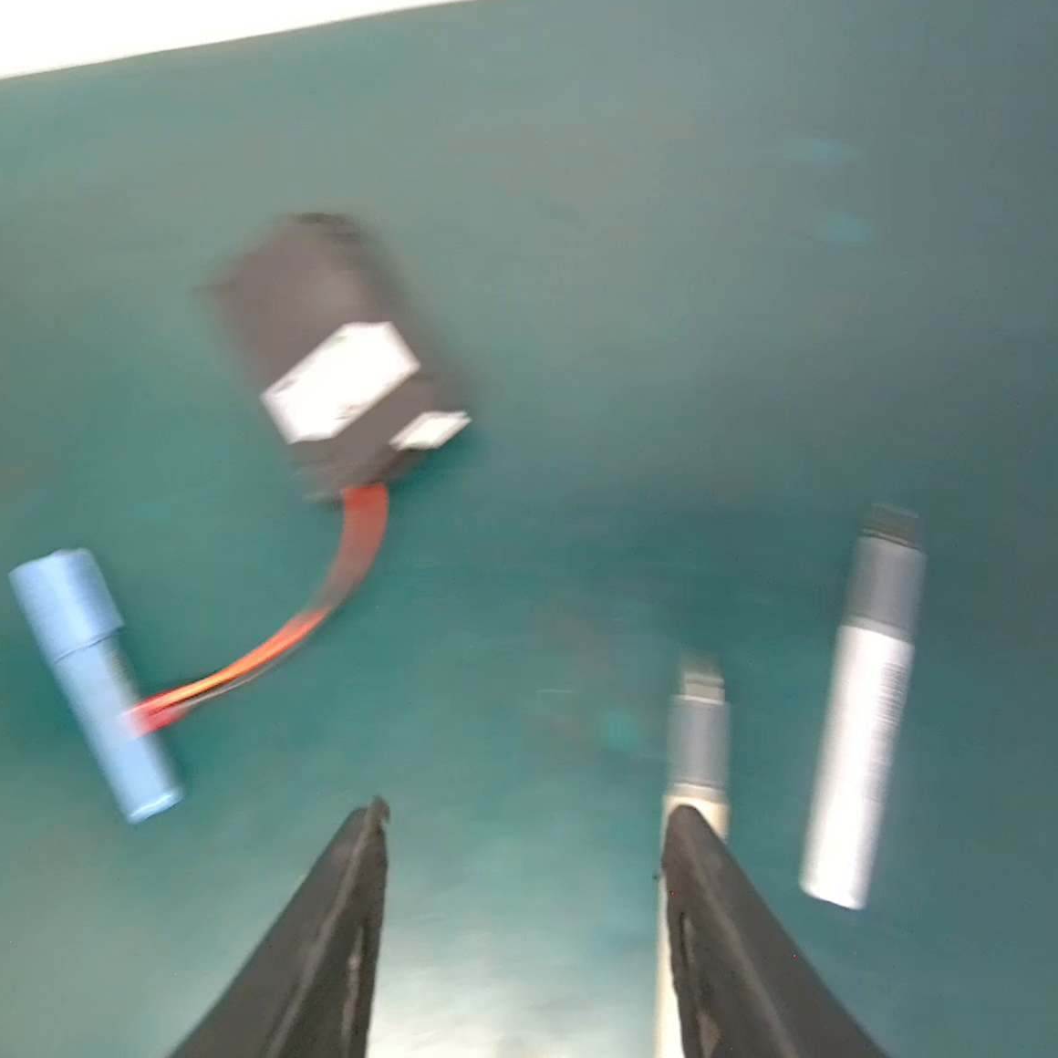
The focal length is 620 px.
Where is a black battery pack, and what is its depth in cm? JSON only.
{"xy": [360, 399], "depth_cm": 27.2}
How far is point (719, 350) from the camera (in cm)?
26.6
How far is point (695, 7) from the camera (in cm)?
33.1
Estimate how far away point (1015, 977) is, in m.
0.182
